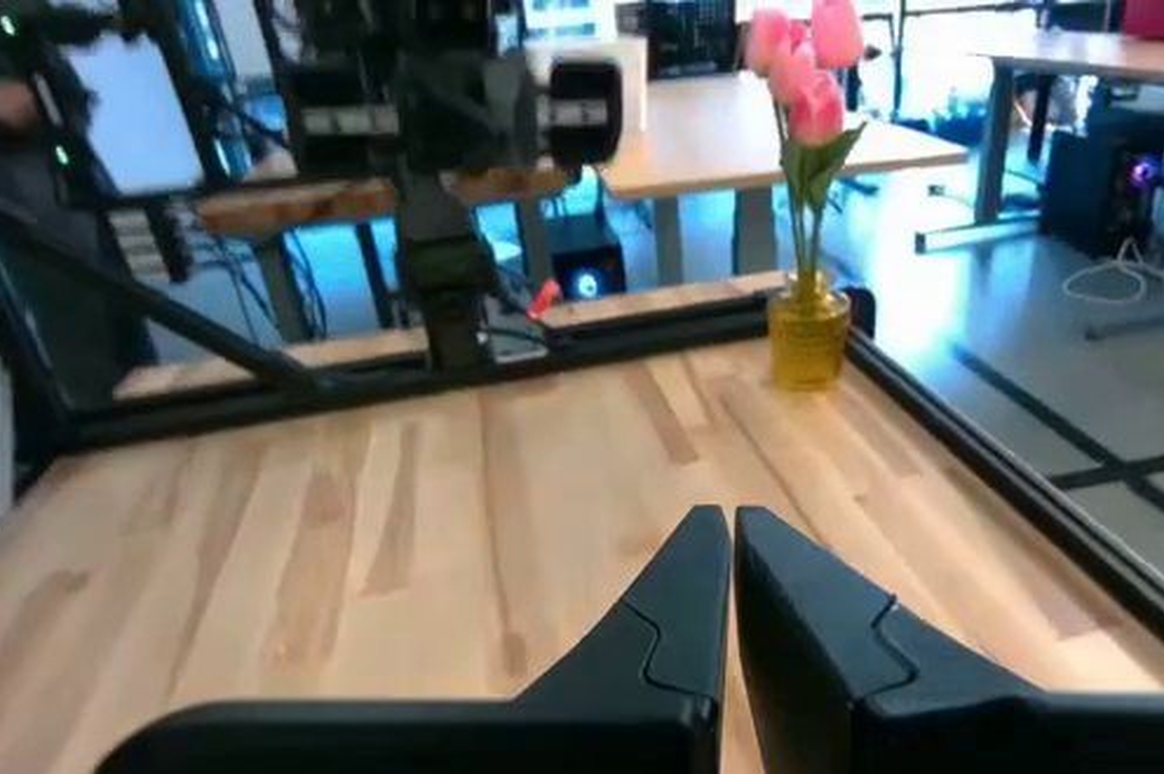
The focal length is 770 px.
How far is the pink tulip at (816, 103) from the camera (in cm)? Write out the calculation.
Real size ≈ 4.3 cm
Edge pixels: (816, 71), (816, 146)
Size in pixels = 146 - 71 = 75 px
Distance = focal length × real size / size in pixels = 770 × 4.3 / 75 = 44.1 cm
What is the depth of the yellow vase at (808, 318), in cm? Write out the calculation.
Real size ≈ 10.3 cm
Edge pixels: (808, 275), (808, 390)
Size in pixels = 390 - 275 = 115 px
Distance = focal length × real size / size in pixels = 770 × 10.3 / 115 = 69.0 cm
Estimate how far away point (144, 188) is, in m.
1.689
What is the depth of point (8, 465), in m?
0.614
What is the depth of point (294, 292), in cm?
168.3
